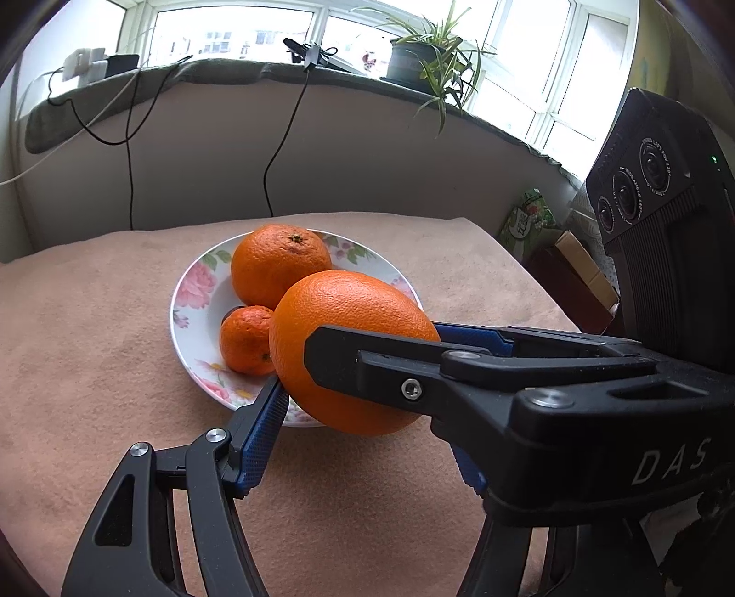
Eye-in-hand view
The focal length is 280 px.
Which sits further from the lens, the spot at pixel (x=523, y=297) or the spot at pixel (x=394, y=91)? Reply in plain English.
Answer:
The spot at pixel (x=394, y=91) is further away.
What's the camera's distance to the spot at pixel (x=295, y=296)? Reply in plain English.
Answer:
The camera is 0.103 metres from the spot at pixel (x=295, y=296).
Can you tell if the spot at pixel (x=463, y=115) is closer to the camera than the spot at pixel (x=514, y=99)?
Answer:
yes
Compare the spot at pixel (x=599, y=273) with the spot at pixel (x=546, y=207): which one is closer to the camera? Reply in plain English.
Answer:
That would be the spot at pixel (x=599, y=273).
